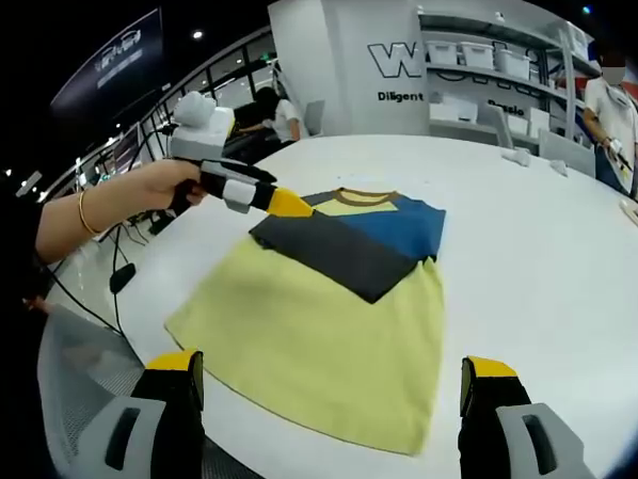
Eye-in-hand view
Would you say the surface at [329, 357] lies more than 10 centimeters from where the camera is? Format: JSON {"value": true}
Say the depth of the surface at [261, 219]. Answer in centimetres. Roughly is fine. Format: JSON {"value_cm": 48}
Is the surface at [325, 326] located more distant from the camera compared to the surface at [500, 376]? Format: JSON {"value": true}
